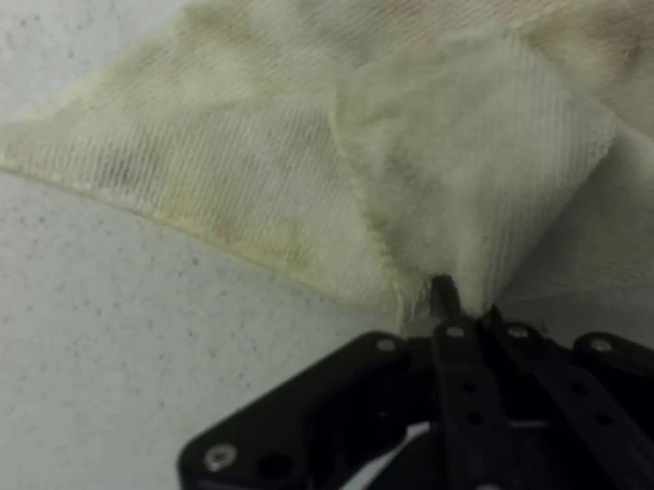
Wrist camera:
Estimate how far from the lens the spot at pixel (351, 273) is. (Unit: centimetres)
19.0 centimetres
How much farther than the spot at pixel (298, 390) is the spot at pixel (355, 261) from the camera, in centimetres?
8.4 centimetres
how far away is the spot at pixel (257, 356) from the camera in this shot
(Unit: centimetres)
22.4 centimetres
